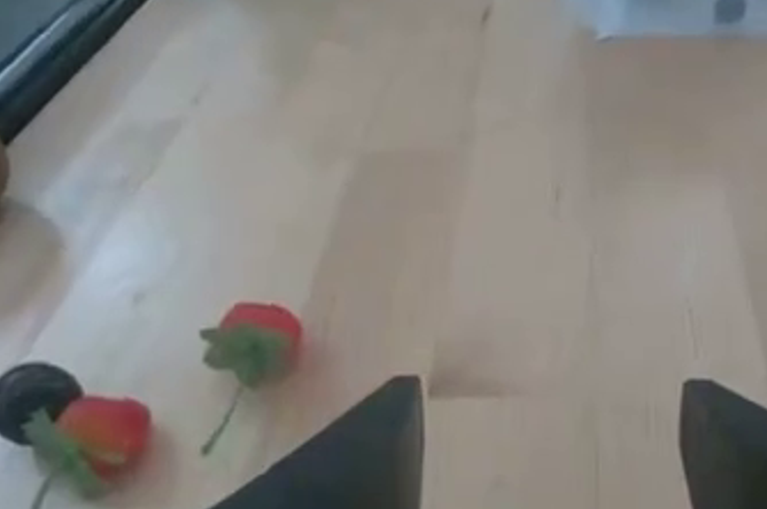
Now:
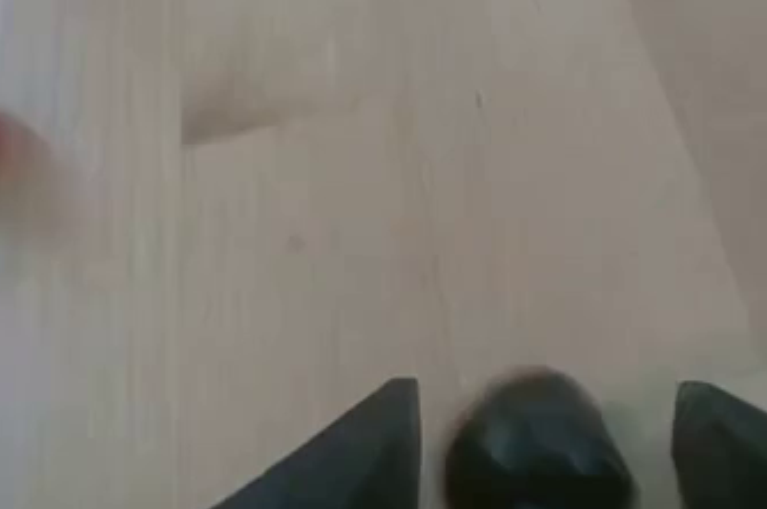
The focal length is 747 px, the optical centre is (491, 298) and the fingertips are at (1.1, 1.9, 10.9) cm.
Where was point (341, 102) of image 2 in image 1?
[547, 391]
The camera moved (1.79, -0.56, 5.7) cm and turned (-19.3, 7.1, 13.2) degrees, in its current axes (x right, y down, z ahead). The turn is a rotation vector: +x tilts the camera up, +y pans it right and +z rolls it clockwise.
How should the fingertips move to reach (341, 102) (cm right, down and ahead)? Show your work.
Same point in image 1: (547, 391)
Lens distortion: small
Without the rotation = (547, 391) rotated by (19.3, -7.1, -13.2) degrees = (445, 134)
Parallax in x = 445 - 341 = 104 px
Pixels from centre = 445 - 491 = -46 px
Depth = (focal length · move right - pixels from centre · move ahead) / parallax = (747 · 1.79 - (-46) · 5.7) / 104 = (1337.13 - (-262.2)) / 104 = 1599.33 / 104 = 15.4 cm
Right of the camera = (x - centre x) · depth / focal length = (341 - 491) · 15.4 / 747 = -3.1 cm
Down from the camera = (y - centre y) · depth / focal length = (102 - 298) · 15.4 / 747 = -4.0 cm
Offset = (right, down, depth) - fingertips = (-3.1, -4.0, 15.4) - (1.1, 1.9, 10.9) = (-4.2, -5.9, 4.5) cm
Between the fingers? no
